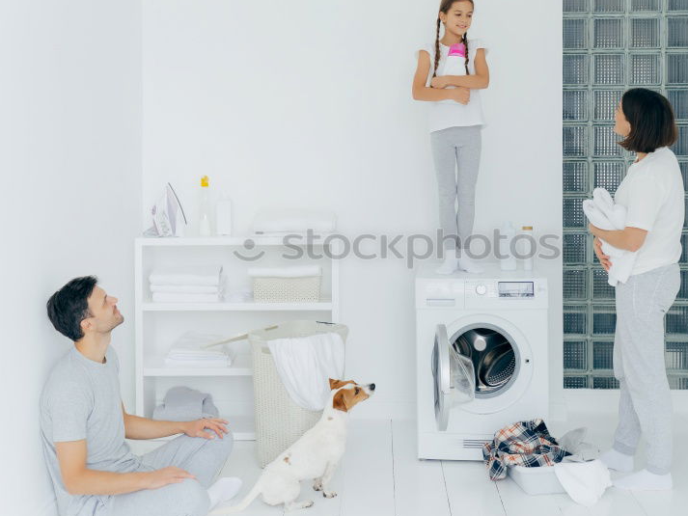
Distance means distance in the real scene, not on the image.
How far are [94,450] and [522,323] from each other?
1587 millimetres

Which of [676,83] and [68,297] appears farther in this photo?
[676,83]

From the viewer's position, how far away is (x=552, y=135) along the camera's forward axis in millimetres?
3899

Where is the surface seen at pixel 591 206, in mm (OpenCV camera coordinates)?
(845, -175, 2921)

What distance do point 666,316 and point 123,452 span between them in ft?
8.36

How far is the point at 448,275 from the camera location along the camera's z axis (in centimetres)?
345

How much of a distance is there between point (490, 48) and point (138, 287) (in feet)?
6.20

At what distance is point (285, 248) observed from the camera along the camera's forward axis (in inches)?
157

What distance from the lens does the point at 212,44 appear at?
4.00 m

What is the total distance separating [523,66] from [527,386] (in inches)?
59.1

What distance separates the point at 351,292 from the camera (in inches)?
159

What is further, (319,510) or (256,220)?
(256,220)

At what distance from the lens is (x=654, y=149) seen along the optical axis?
2854mm

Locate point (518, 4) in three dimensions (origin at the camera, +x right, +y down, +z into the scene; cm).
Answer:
(79, -115, 388)

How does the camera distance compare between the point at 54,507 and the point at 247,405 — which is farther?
the point at 247,405

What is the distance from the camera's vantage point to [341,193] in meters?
4.01

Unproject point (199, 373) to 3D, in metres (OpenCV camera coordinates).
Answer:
(-0.61, 0.49, 3.71)

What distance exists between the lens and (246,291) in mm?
3912

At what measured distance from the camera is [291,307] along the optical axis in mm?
3718

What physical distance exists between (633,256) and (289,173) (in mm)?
1717

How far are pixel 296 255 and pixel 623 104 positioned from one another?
66.3 inches
